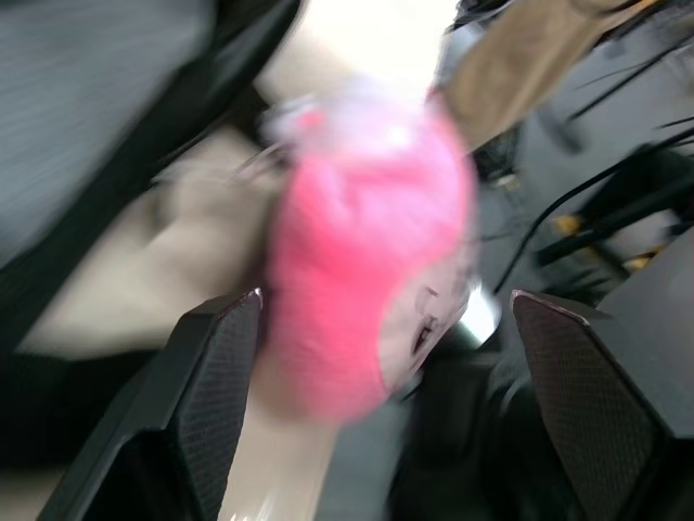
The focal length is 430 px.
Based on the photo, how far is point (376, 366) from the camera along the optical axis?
0.128 meters

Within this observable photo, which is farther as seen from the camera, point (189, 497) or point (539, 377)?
point (539, 377)

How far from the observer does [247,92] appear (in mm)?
165

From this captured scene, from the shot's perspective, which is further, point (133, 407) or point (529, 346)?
point (529, 346)

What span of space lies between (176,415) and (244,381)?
0.030 metres

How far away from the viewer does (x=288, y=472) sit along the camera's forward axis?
12.2 centimetres

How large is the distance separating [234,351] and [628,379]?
0.068m

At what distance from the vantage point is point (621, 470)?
6.5 centimetres

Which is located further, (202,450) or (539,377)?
(539,377)

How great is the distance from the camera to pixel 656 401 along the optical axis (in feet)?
0.200

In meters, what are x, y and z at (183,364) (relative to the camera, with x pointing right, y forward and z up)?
(-0.026, 0.068, -0.017)

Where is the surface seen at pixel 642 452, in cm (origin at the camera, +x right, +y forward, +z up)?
(4.2, 6.0, -2.7)

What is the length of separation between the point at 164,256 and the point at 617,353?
4.41 inches

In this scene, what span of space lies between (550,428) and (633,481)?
0.081 ft

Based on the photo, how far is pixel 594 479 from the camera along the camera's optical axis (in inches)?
2.80

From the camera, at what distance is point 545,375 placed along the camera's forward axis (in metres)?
0.089

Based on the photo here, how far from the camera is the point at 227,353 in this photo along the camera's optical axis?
0.079m

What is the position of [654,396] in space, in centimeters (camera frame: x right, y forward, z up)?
(4.5, 6.2, -2.0)

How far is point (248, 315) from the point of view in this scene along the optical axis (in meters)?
0.095

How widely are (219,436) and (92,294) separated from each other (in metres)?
0.059

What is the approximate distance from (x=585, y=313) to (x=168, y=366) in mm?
77
